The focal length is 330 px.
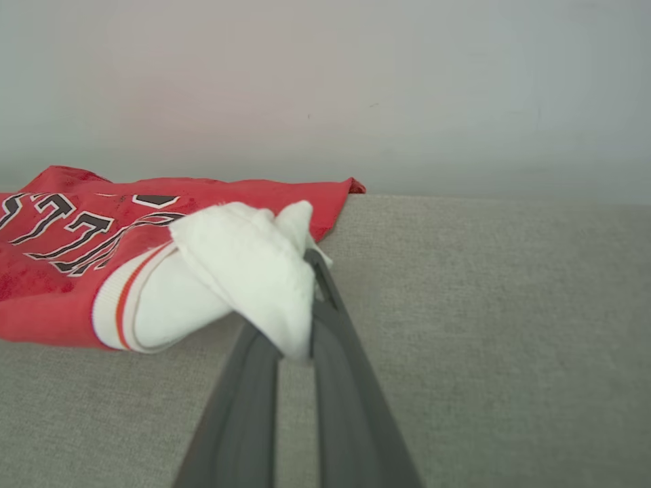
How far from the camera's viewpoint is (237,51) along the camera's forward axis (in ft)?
1.00

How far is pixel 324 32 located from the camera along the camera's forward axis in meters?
0.29

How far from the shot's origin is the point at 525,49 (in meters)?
0.29

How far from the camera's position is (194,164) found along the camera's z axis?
0.42 m

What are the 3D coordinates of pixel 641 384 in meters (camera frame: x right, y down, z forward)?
(0.168, 0.075, 0.185)

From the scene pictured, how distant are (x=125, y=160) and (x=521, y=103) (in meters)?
0.47

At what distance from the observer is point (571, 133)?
1.171 feet

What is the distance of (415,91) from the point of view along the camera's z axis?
330 mm

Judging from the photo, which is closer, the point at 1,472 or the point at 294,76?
the point at 1,472

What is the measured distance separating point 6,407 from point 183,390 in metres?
0.11

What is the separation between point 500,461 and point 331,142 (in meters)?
0.32

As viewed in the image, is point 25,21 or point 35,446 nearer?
point 35,446

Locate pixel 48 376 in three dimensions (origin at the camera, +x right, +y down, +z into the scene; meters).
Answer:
(-0.170, 0.082, 0.184)

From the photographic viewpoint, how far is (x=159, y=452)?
6.35 inches

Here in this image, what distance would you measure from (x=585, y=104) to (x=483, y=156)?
9.8cm

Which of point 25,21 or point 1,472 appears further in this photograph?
point 25,21

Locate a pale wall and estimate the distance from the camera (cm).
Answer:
(335, 80), 32.3 cm

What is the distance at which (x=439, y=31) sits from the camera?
28.6 centimetres
